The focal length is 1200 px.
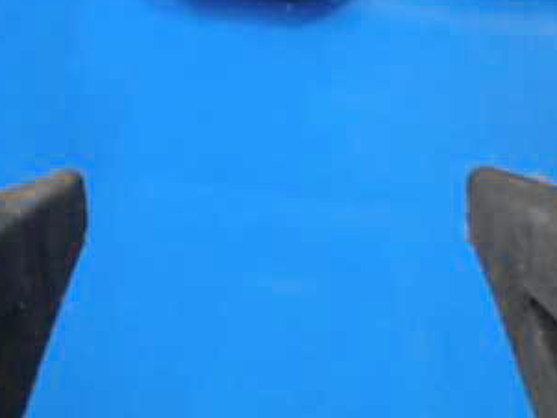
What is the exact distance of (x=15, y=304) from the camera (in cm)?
13.2

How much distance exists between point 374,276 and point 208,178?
10.2 cm

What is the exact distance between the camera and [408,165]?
0.654 m

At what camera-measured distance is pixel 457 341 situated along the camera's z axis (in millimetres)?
566

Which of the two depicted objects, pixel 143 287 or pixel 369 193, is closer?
pixel 143 287

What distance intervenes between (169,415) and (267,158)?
0.598ft

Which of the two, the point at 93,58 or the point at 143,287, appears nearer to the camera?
the point at 143,287

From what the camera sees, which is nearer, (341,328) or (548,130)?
(341,328)

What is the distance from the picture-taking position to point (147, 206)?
60.0 centimetres

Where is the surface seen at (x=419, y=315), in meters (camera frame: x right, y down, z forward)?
(0.067, 0.050, 0.575)

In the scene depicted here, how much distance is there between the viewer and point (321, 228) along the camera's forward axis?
0.609 meters

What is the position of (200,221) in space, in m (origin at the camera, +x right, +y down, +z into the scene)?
(-0.039, 0.006, 0.598)

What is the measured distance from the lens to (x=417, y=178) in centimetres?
64.8

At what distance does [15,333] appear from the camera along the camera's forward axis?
5.28 inches

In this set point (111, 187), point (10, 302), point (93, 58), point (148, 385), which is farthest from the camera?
point (93, 58)

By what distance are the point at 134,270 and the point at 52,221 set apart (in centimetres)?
42.5

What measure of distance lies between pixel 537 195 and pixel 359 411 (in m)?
0.403

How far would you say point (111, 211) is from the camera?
593mm

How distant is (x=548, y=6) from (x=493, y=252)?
67.2 centimetres

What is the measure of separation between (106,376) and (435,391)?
5.75 inches

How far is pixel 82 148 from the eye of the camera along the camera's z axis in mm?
624

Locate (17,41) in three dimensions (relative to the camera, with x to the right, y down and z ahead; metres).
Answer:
(-0.148, -0.095, 0.682)

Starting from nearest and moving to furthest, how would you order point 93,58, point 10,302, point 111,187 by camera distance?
1. point 10,302
2. point 111,187
3. point 93,58
